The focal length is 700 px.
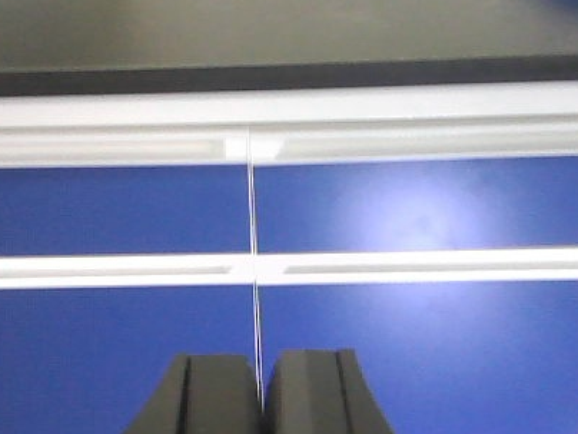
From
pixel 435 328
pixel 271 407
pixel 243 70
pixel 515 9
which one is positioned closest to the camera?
pixel 271 407

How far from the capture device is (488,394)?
0.81 metres

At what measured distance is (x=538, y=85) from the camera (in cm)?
57.0

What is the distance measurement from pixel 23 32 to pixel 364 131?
1.001ft

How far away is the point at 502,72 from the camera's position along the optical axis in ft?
1.84

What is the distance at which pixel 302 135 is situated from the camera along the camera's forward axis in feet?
2.00

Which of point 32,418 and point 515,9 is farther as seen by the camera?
point 32,418

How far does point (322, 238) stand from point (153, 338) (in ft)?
0.71

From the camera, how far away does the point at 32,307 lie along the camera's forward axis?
0.71m

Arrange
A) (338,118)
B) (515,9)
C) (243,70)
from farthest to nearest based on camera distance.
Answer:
(515,9) → (338,118) → (243,70)

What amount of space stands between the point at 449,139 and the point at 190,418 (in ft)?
1.79

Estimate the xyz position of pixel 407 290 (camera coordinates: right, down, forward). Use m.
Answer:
(0.118, 0.073, 0.713)

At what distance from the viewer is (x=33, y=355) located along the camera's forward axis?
75.3 cm

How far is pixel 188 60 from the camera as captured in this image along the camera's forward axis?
0.56 m

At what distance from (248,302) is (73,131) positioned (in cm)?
24.5

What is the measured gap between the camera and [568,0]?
650mm

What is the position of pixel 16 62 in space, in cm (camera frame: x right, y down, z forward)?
(-21.6, -12.3, 55.9)

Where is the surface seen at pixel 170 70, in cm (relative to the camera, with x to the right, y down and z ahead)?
(-9.2, -11.4, 55.1)

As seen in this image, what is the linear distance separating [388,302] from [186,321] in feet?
0.68

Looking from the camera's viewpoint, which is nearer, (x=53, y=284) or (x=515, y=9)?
(x=515, y=9)

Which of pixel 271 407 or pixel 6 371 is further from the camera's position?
pixel 6 371

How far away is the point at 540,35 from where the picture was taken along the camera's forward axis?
1.928 ft

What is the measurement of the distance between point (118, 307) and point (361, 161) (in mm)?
290
